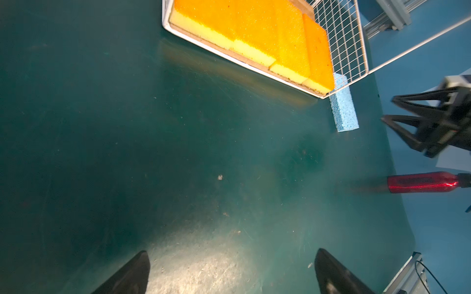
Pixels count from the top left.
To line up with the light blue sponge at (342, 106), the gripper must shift right.
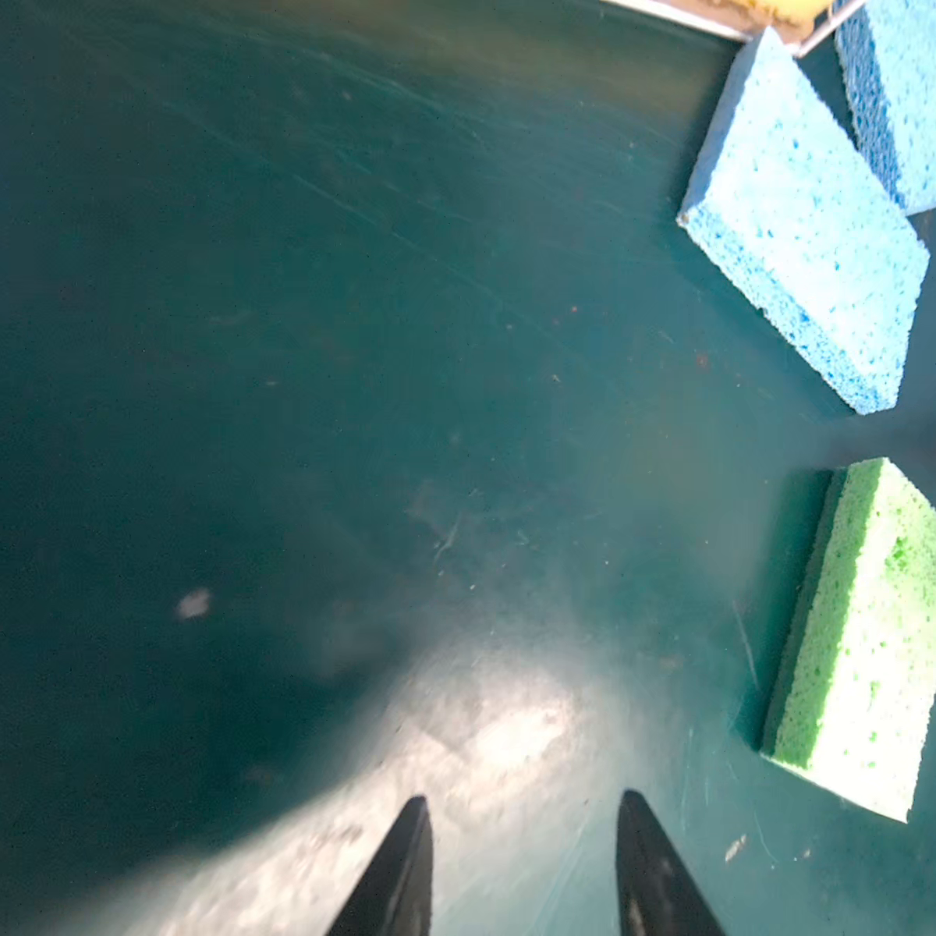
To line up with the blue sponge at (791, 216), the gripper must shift right.
